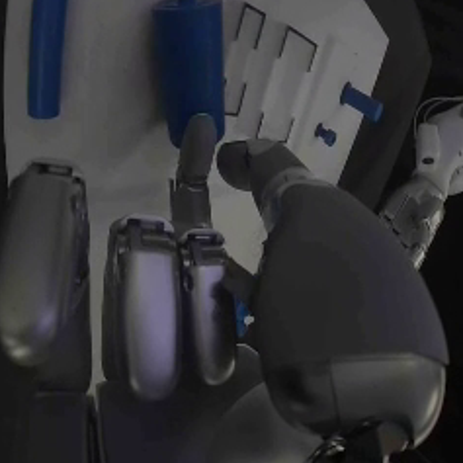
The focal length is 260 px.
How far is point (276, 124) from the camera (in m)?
0.188
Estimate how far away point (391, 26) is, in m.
0.294
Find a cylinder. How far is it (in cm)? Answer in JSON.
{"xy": [188, 26], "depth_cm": 10.0}
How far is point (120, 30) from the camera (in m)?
0.108
